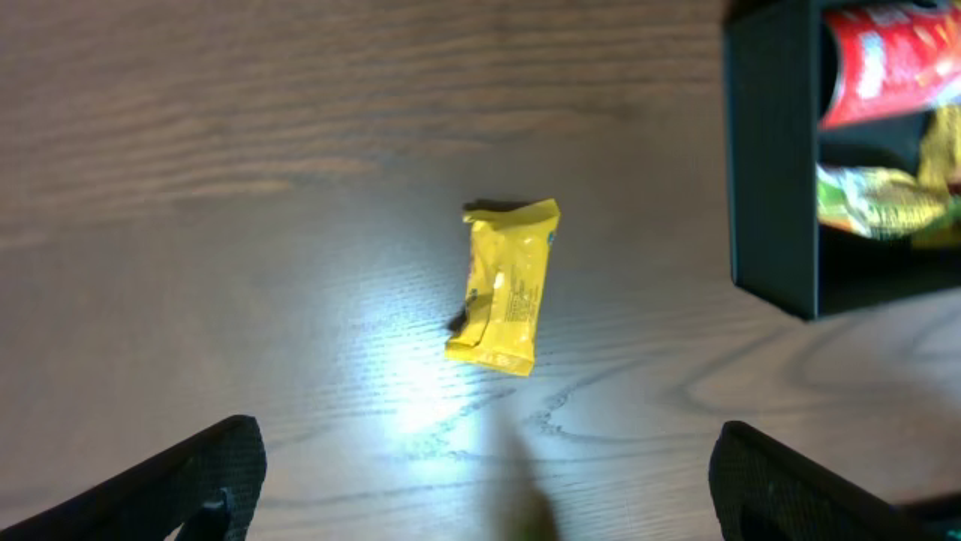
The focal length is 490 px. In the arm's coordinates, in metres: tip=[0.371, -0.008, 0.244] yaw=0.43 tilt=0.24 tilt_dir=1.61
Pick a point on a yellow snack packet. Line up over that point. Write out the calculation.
Yellow snack packet: at (512, 235)
Going straight down, the gripper lands at: (449, 235)
Offset right in the image ≈ 0.040 m
Offset up in the image ≈ 0.006 m
Image right, in the arm's axes = (cos(yaw), sin(yaw)) = (cos(0.43), sin(0.43)) = (0.909, 0.417)
Image up, in the arm's axes = (-sin(yaw), cos(yaw)) = (-0.417, 0.909)
Move = offset right · image right + offset up · image up = 0.040 · (0.909, 0.417) + 0.006 · (-0.417, 0.909) = (0.034, 0.022) m
New position = tip + move = (0.371, -0.008) + (0.034, 0.022) = (0.405, 0.014) m
Distance to move = √(0.034² + 0.022²) = 0.040 m
Lined up before moving (within 0.02 m)? 0.040 ≥ 0.02, so no
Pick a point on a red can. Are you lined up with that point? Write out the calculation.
Red can: at (889, 44)
Going straight down, the gripper lands at: (449, 235)
Offset right in the image ≈ 0.237 m
Offset up in the image ≈ 0.118 m
Image right, in the arm's axes = (cos(yaw), sin(yaw)) = (cos(0.43), sin(0.43)) = (0.909, 0.417)
Image up, in the arm's axes = (-sin(yaw), cos(yaw)) = (-0.417, 0.909)
Move = offset right · image right + offset up · image up = 0.237 · (0.909, 0.417) + 0.118 · (-0.417, 0.909) = (0.166, 0.206) m
New position = tip + move = (0.371, -0.008) + (0.166, 0.206) = (0.537, 0.198) m
Distance to move = √(0.166² + 0.206²) = 0.265 m
Lined up (within 0.02 m)? 0.265 ≥ 0.02, so no
